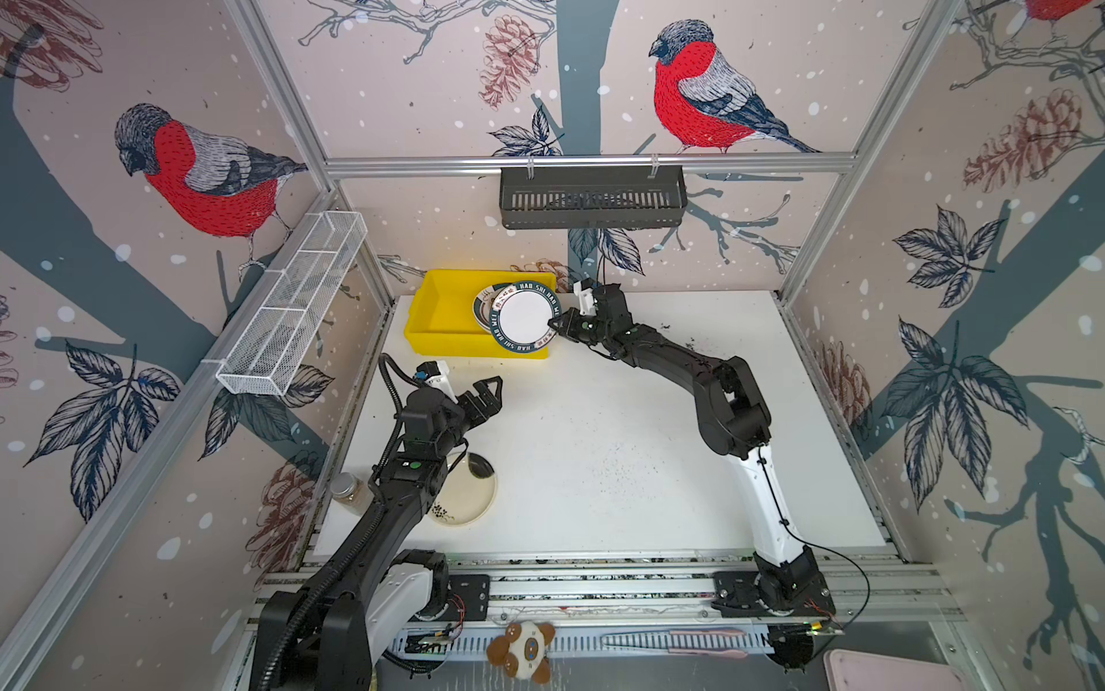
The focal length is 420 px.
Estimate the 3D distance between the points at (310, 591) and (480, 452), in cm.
50.4
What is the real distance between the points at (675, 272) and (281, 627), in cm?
113.8
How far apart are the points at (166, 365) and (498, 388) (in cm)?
49.2
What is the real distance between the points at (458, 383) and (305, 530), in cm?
48.6
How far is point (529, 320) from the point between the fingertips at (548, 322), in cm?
5.5
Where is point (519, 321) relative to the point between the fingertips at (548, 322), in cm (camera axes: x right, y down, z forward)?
-7.2, -0.5, 2.4
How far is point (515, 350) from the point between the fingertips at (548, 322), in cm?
10.3
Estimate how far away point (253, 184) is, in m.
0.783
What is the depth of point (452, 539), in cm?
82.3
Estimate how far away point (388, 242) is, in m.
1.145
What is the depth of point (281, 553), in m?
0.821
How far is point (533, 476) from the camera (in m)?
0.897
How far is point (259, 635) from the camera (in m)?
0.399
